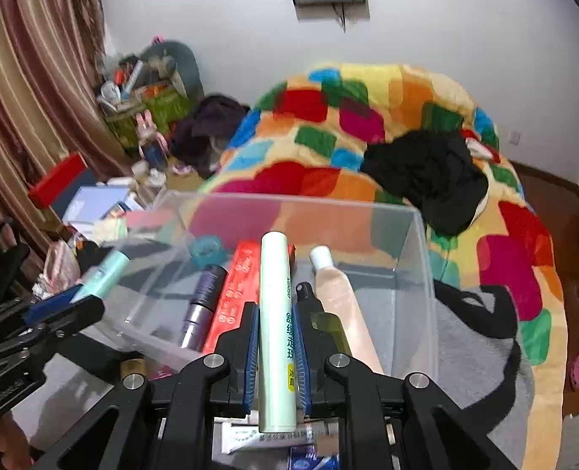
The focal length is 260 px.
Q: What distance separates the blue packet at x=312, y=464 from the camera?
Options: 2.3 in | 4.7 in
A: 4.7 in
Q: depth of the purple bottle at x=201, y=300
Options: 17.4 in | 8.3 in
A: 8.3 in
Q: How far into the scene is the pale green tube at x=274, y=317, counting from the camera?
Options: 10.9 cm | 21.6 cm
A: 10.9 cm
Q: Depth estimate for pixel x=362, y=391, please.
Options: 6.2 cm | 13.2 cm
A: 6.2 cm
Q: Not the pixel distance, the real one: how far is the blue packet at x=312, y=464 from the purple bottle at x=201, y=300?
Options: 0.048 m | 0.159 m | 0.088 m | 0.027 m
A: 0.159 m
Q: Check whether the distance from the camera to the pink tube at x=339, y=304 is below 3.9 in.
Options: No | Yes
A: No
